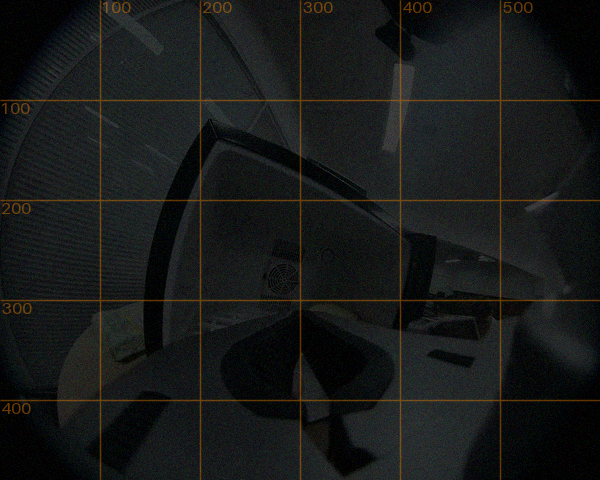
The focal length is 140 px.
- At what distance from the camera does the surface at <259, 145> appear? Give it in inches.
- 5.1 inches
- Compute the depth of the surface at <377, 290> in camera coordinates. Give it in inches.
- 11.8 inches
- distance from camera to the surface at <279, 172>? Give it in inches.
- 5.7 inches
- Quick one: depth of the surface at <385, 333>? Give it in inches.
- 2.7 inches
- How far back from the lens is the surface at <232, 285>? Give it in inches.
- 12.2 inches
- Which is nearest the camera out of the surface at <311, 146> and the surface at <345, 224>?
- the surface at <345, 224>
